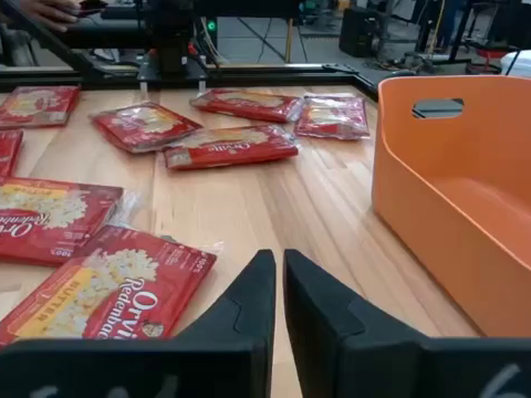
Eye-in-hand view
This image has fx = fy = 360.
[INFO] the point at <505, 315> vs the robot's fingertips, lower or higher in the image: lower
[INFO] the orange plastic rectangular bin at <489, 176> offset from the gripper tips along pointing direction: 28 cm
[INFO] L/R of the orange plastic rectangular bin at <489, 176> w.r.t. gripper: right
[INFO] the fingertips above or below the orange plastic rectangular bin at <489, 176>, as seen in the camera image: below
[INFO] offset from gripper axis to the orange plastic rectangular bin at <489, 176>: right: 25 cm, down: 6 cm
